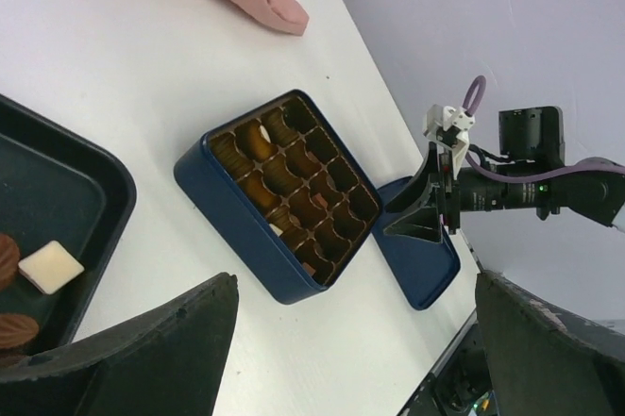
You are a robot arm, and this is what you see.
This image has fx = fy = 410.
Operator: Compared with the jaws, is the white square on the left or the right?
(A) left (B) right
Robot: (A)
Operator: Would moving the gripper 6.4 cm in its pointing direction leave it still before the tray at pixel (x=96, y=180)?
(A) No (B) Yes
Robot: (B)
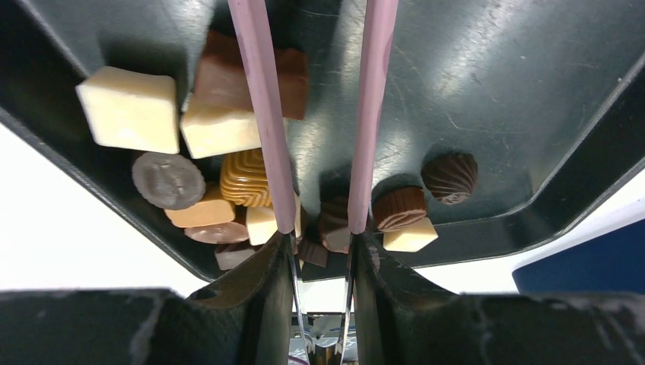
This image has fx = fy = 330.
Operator: Compared with the jaws, is the ribbed dark round on the left or the right?
(A) left (B) right
Robot: (B)
Operator: Would moving the gripper 5 cm in its pointing direction leave it still before the ribbed dark round?
(A) No (B) Yes
Robot: (A)
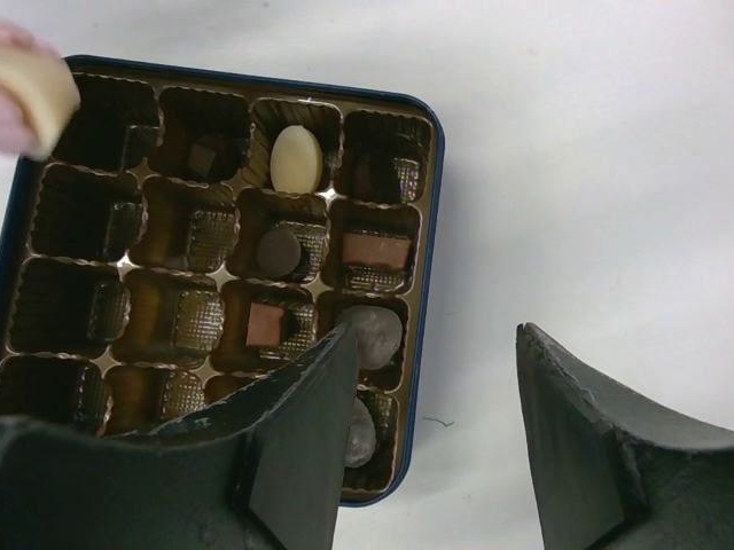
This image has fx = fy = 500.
Operator: Compared with the jaws, is the cream-white chocolate at pixel (x=29, y=84) on the left or the right?
(A) left (B) right
Robot: (A)
Operator: Would moving the gripper 2.6 cm in its pointing direction leave it still before the cream-white chocolate at pixel (x=29, y=84)?
(A) Yes (B) No
Robot: (A)
